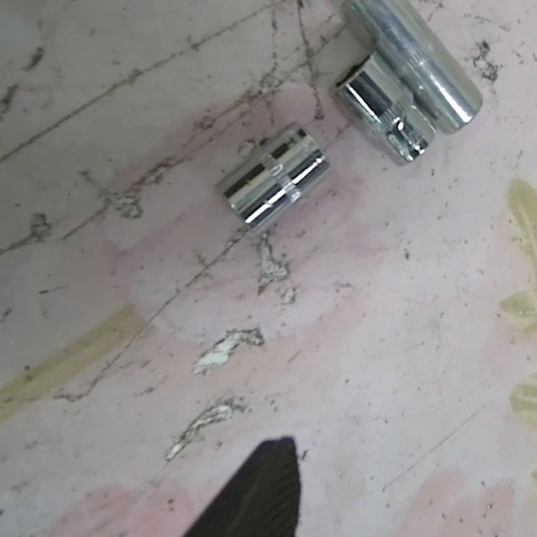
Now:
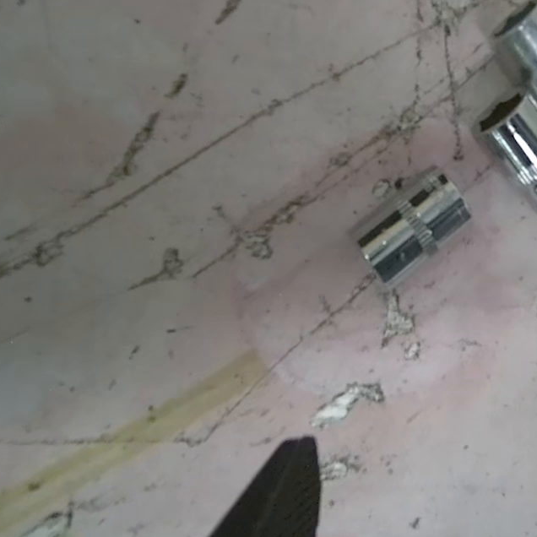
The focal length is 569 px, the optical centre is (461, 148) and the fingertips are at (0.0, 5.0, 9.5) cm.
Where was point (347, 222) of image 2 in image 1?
[215, 180]
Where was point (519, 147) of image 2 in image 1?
[365, 99]
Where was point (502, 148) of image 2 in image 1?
[358, 106]
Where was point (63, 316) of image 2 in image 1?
out of view
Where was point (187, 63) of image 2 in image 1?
[43, 38]
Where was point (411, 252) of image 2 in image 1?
[277, 203]
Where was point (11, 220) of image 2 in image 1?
out of view
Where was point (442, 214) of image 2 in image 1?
[302, 164]
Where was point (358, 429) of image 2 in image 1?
[241, 372]
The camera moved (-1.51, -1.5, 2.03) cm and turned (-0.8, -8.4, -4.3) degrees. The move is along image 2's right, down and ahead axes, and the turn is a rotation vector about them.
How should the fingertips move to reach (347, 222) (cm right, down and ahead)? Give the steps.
Same point in image 1: (215, 180)
Lens distortion: small
Without the rotation = (215, 180) rotated by (0.8, 8.4, 4.3) degrees = (307, 156)
Parallax in y = 156 - 222 = -66 px
Pixels from centre = 156 - 148 = 8 px
Depth = (focal length * move down - pixels from centre * move ahead) / parallax = (569 * (-1.5) - 8 * 2.03) / (-66) = (-853.5 - 16.24) / (-66) = -869.74 / (-66) = 13.2 cm
Right of the camera = (x - centre x) * depth / focal length = (347 - 461) * 13.2 / 569 = -2.6 cm
Down from the camera = (y - centre y) * depth / focal length = (222 - 148) * 13.2 / 569 = 1.7 cm
From the fingertips = (right, down, depth) - fingertips = (-2.6, 1.7, 13.2) - (0.0, 5.0, 9.5) = (-2.6, -3.3, 3.7) cm
If I closed now, would that point be between the fingertips? no
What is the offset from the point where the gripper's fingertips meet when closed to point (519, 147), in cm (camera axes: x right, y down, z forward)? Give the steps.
Same point in image 1: (365, 99)
Lens distortion: small
Without the rotation = (365, 99) rotated by (0.8, 8.4, 4.3) degrees = (453, 88)
Parallax in x = 453 - 519 = -66 px
Pixels from centre = 453 - 461 = -8 px
Depth = (focal length * move right - pixels from centre * move ahead) / parallax = (569 * (-1.51) - (-8) * 2.03) / (-66) = (-859.19 - (-16.24)) / (-66) = -842.95 / (-66) = 12.8 cm
Right of the camera = (x - centre x) * depth / focal length = (519 - 461) * 12.8 / 569 = 1.3 cm
Down from the camera = (y - centre y) * depth / focal length = (147 - 148) * 12.8 / 569 = 0.0 cm
From the fingertips = (right, down, depth) - fingertips = (1.3, 0.0, 12.8) - (0.0, 5.0, 9.5) = (1.3, -5.0, 3.3) cm
If I closed now, would that point be between the fingertips? no
